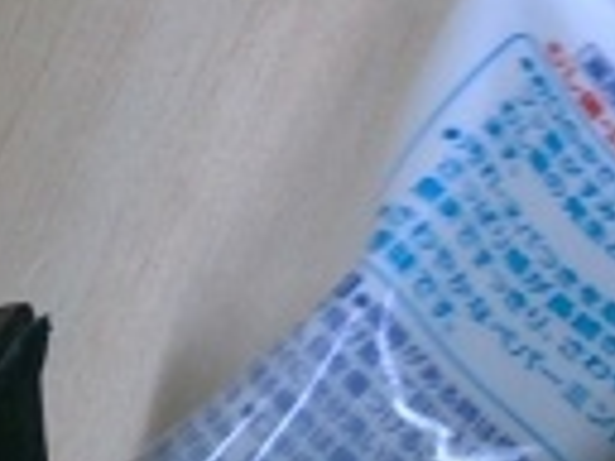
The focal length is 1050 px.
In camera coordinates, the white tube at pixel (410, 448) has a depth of 102 mm.
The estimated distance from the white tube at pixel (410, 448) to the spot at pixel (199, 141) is 53 mm.
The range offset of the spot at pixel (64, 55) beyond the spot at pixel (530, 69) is 41 mm.
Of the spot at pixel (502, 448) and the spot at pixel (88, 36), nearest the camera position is the spot at pixel (502, 448).
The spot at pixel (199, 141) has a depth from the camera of 136 mm.
